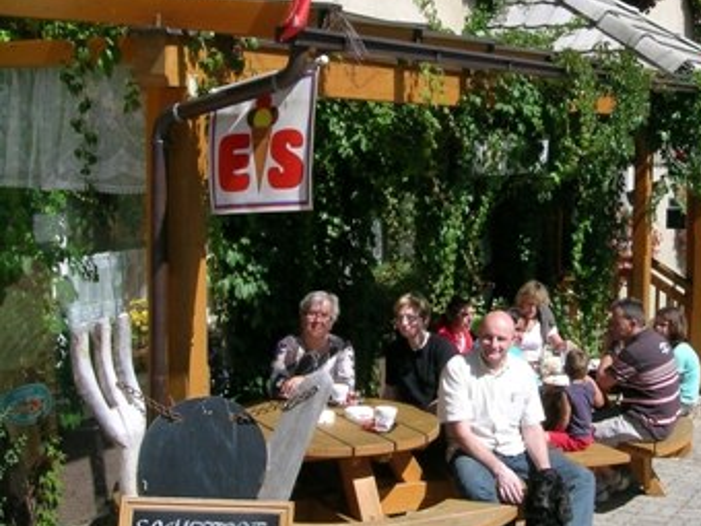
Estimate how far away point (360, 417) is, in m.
6.03
